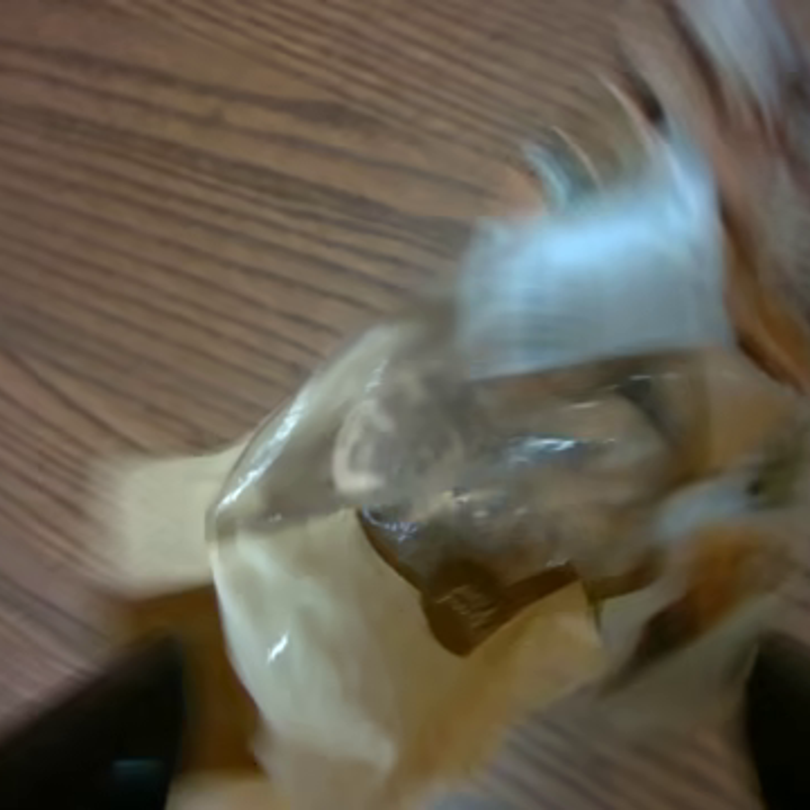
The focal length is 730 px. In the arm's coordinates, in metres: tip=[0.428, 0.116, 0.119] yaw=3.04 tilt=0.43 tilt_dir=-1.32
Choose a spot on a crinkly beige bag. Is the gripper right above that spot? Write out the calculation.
Crinkly beige bag: pixel (507, 502)
Where the gripper would land: (526, 519)
Offset right in the image ≈ -0.005 m
Offset up in the image ≈ 0.004 m
Image right, in the arm's axes = (cos(yaw), sin(yaw)) = (cos(3.04), sin(3.04)) = (-0.995, 0.101)
Image up, in the arm's axes = (-sin(yaw), cos(yaw)) = (-0.101, -0.995)
Move = offset right × image right + offset up × image up = -0.005 × (-0.995, 0.101) + 0.004 × (-0.101, -0.995) = (0.005, -0.004) m
Goal = tip + move = (0.428, 0.116) + (0.005, -0.004) = (0.433, 0.112) m
Length of the move = √(0.005² + (-0.004)²) = 0.006 m
Lined up (within 0.02 m)? 0.006 < 0.02, so yes
